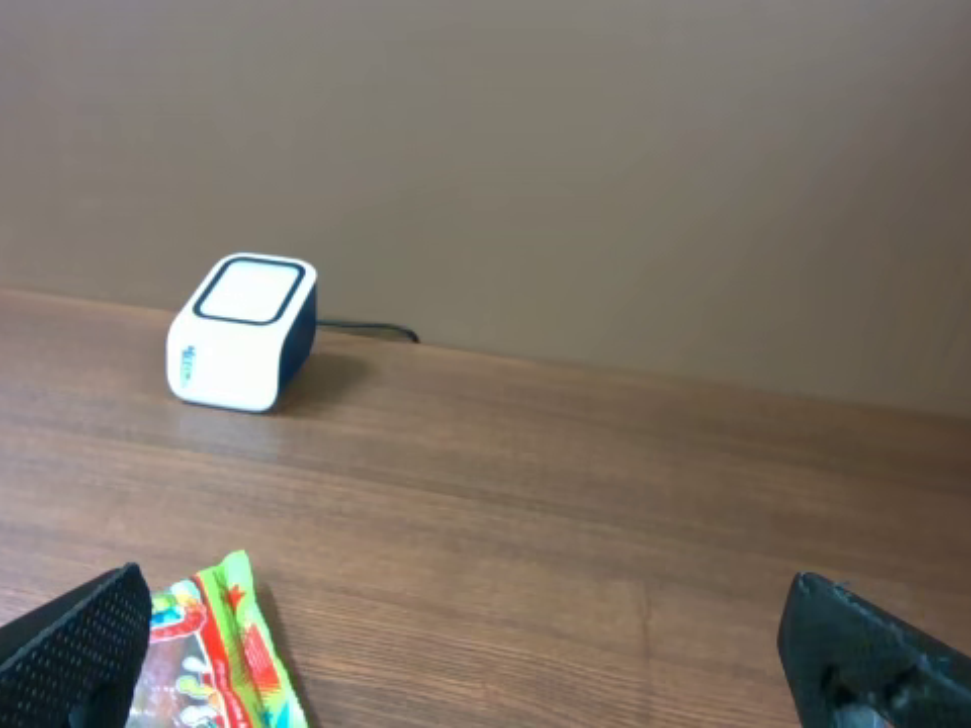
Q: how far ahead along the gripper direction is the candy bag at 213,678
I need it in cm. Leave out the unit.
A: 11.0
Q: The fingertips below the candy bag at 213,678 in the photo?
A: no
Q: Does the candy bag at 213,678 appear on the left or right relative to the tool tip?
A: left
